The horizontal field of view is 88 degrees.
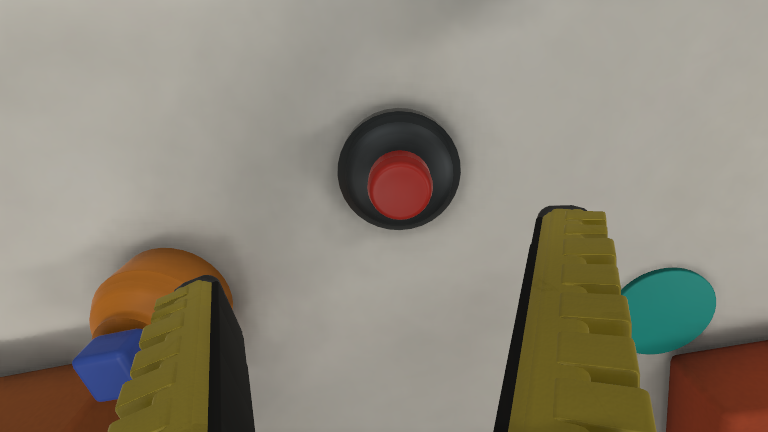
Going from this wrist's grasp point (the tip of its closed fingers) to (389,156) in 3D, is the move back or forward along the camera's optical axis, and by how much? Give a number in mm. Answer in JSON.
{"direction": "forward", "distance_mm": 148}

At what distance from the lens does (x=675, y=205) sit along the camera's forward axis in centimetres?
35.0

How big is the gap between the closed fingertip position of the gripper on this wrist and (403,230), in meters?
0.224

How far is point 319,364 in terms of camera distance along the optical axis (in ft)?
1.392

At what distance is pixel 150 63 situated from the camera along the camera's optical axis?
1.010 ft

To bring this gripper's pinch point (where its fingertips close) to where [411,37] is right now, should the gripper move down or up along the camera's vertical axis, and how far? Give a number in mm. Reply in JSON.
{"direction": "up", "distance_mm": 155}

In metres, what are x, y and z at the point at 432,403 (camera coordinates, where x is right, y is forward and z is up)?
(0.054, 0.445, -0.209)

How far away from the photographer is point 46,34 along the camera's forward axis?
30.0 centimetres

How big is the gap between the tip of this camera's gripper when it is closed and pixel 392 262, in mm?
237

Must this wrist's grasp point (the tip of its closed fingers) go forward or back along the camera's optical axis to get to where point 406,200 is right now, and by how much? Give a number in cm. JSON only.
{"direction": "forward", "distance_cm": 14.6}

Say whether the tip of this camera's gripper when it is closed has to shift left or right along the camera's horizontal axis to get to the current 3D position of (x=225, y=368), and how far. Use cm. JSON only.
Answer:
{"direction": "left", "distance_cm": 3.8}

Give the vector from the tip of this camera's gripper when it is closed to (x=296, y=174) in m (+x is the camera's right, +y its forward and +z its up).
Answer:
(-0.073, 0.203, 0.057)

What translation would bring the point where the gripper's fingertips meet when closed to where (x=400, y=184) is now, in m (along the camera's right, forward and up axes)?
(0.013, 0.142, 0.044)

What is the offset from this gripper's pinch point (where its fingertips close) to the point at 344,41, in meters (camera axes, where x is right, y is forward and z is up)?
(-0.028, 0.162, 0.153)

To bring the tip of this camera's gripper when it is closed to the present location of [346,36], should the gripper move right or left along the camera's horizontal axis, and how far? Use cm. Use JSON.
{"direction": "left", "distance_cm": 2.7}

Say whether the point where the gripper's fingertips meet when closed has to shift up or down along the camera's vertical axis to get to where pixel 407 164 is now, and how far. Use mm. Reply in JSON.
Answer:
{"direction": "up", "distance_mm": 57}

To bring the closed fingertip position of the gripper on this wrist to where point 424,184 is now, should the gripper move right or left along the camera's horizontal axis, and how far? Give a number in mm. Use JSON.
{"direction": "right", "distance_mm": 30}

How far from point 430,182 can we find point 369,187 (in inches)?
1.71

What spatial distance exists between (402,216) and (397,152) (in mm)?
47

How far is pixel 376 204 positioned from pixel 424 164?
4.6 centimetres
